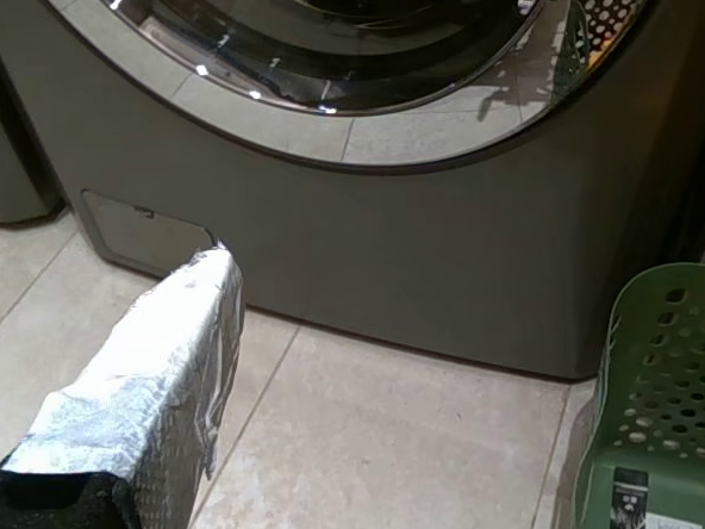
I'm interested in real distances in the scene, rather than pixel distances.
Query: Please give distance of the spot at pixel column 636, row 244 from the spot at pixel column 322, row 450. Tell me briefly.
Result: 42.1 centimetres
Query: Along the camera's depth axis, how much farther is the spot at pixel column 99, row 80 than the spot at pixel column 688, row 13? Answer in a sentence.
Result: It's 26.7 centimetres farther away.
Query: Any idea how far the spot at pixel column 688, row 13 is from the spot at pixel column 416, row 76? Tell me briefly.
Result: 21.1 centimetres
